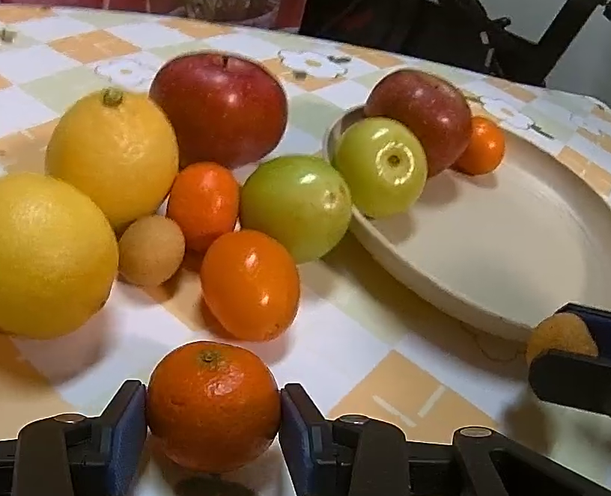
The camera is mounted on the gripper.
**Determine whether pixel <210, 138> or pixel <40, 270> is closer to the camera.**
pixel <40, 270>

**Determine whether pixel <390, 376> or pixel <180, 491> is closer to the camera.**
pixel <180, 491>

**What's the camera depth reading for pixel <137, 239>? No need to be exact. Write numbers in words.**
twenty centimetres

